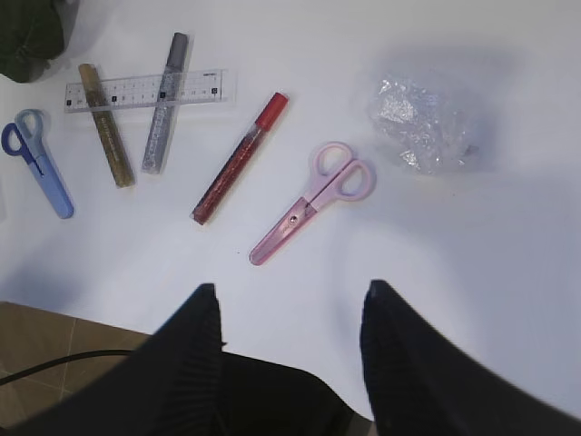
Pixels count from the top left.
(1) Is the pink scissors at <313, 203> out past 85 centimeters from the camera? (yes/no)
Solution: No
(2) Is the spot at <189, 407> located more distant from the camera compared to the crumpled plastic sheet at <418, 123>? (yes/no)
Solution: No
